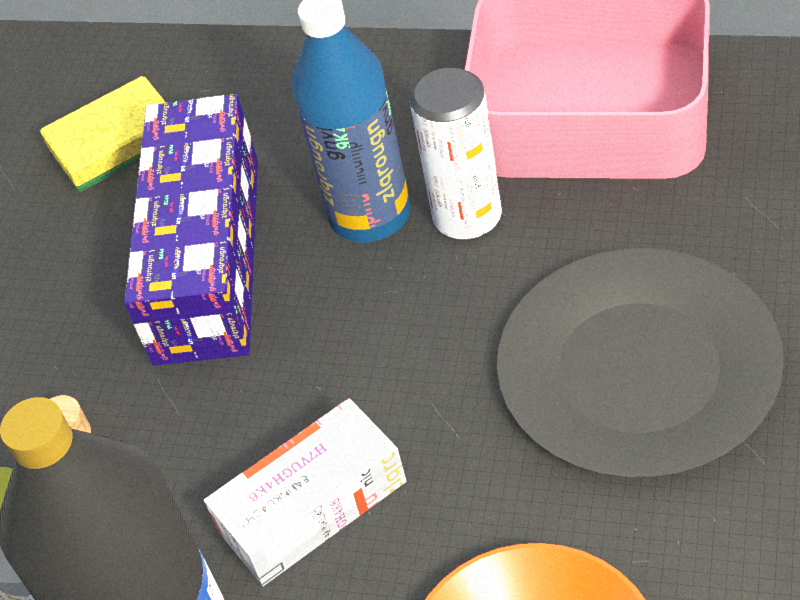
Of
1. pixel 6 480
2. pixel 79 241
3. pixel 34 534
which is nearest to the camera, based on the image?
pixel 34 534

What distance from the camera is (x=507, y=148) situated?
3.883 feet

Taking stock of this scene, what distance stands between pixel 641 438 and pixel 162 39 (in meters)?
0.595

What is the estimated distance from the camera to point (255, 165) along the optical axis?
124.6cm

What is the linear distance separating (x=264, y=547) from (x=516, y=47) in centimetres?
51.3

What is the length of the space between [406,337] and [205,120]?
233 mm

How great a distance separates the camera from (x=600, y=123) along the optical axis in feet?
3.767

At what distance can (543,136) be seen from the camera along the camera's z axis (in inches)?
45.97

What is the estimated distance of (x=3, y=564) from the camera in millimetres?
907

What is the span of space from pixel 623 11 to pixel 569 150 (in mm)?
150

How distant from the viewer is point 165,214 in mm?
1132

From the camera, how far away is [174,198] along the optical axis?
1141mm

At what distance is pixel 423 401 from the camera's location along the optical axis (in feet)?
3.571

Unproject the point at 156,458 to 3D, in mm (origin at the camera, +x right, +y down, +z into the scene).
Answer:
(-171, 111, 1091)

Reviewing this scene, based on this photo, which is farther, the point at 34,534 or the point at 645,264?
the point at 645,264

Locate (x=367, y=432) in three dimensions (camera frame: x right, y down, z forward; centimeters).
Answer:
(-2.1, 8.7, 102.6)
